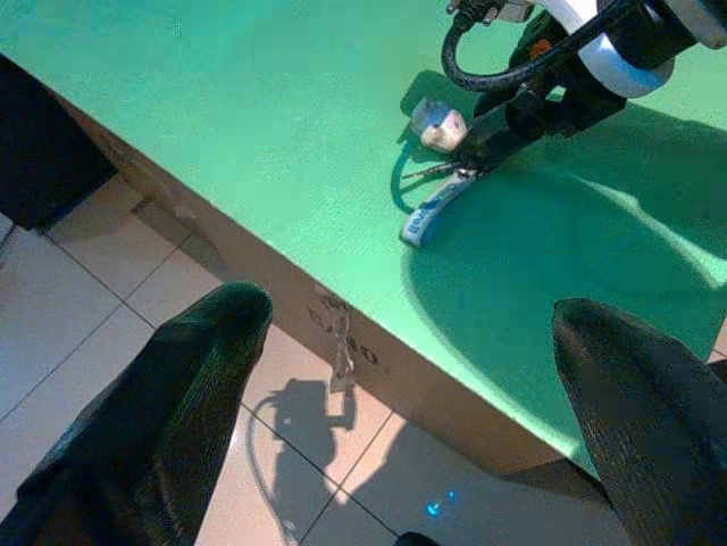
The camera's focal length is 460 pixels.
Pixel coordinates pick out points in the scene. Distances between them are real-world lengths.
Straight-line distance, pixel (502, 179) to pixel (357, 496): 58.5 centimeters.
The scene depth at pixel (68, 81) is 32.3 centimeters.
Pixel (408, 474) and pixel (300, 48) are 61.5 centimeters apart.
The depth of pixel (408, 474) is 71.1 centimeters.
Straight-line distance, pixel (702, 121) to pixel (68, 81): 43.1 centimeters.
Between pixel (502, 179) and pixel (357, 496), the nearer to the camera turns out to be pixel (502, 179).
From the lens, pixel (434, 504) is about 69.3 centimeters away.
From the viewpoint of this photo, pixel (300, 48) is 33.2 centimeters away.
